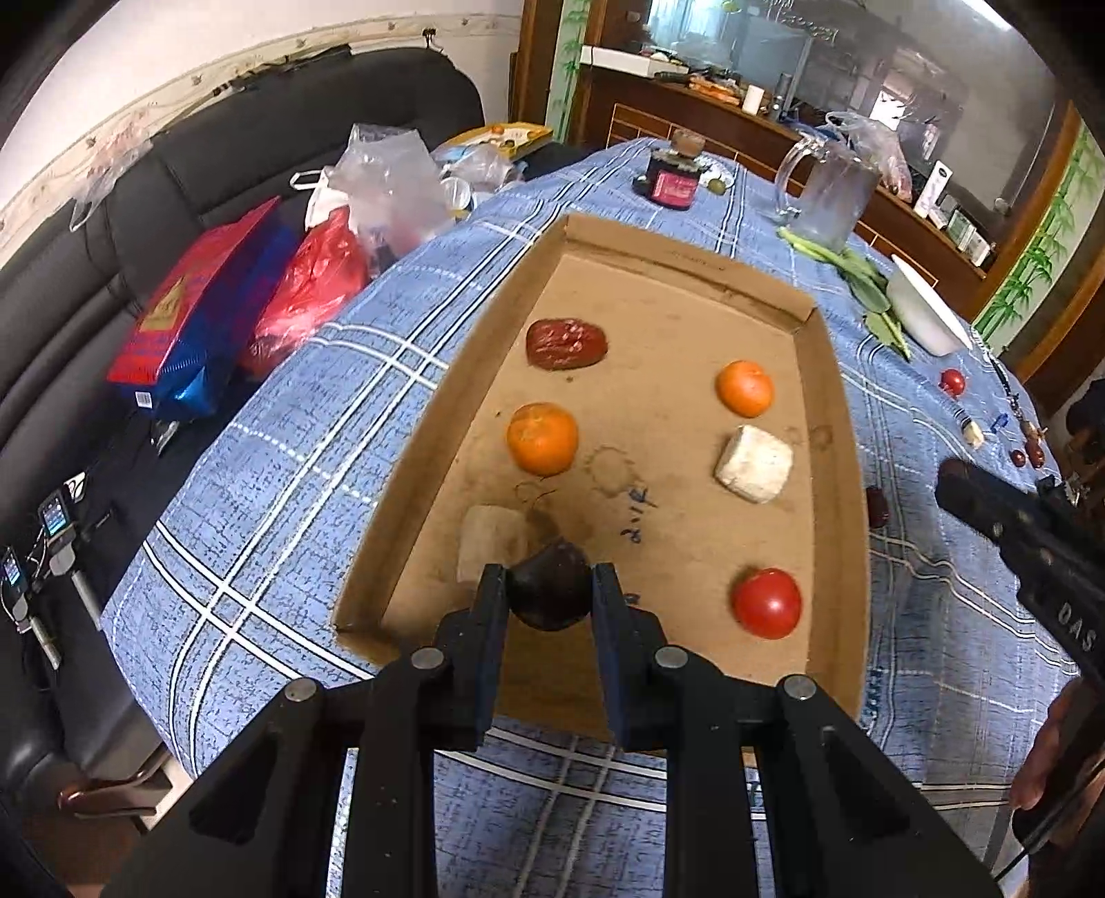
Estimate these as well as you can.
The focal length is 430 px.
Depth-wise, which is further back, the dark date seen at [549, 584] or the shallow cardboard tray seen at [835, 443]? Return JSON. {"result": "shallow cardboard tray"}
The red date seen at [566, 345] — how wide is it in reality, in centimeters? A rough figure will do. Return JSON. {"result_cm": 3}
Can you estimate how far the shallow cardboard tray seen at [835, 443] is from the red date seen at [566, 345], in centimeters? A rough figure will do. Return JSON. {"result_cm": 17}
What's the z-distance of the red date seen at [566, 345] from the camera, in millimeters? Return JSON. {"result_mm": 217}
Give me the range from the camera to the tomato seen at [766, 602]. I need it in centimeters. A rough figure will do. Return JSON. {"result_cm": 15}
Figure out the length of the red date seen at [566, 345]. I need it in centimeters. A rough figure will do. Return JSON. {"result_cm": 5}
